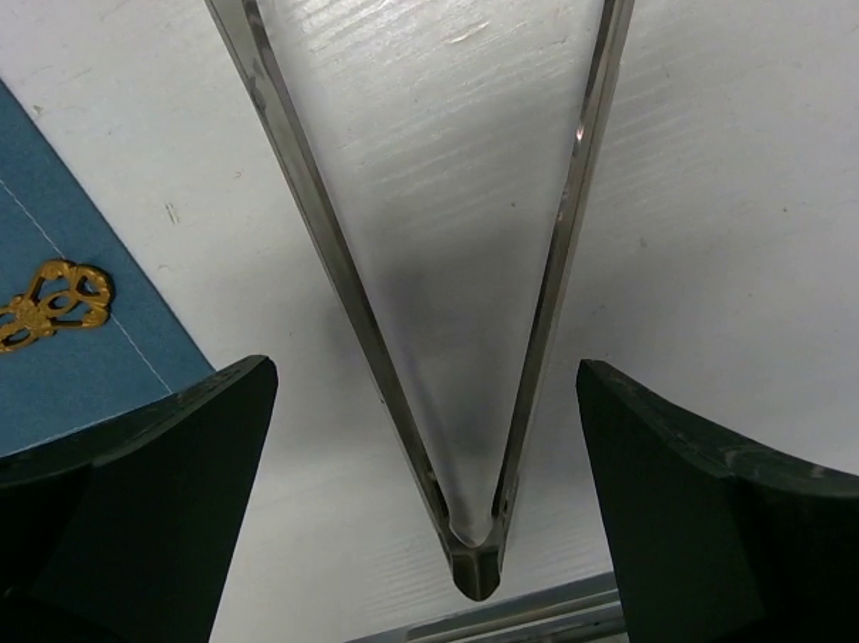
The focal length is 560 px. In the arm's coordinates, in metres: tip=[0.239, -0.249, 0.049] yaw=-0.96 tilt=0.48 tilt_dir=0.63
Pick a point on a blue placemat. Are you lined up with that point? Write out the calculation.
Blue placemat: pixel (74, 379)
Going straight down, the gripper lands at: (429, 315)
Offset right in the image ~ -0.130 m
Offset up in the image ~ -0.027 m
Image right, in the arm's axes = (cos(yaw), sin(yaw)) = (cos(-0.96), sin(-0.96)) = (0.574, -0.819)
Image up, in the arm's axes = (-sin(yaw), cos(yaw)) = (0.819, 0.574)
Move = offset right * image right + offset up * image up = -0.130 * (0.574, -0.819) + (-0.027) * (0.819, 0.574) = (-0.097, 0.091) m
Goal = tip + move = (0.239, -0.249) + (-0.097, 0.091) = (0.142, -0.158) m
Length of the move = sqrt((-0.097)**2 + 0.091**2) = 0.133 m
Lined up (within 0.02 m)? 0.133 >= 0.02, so no
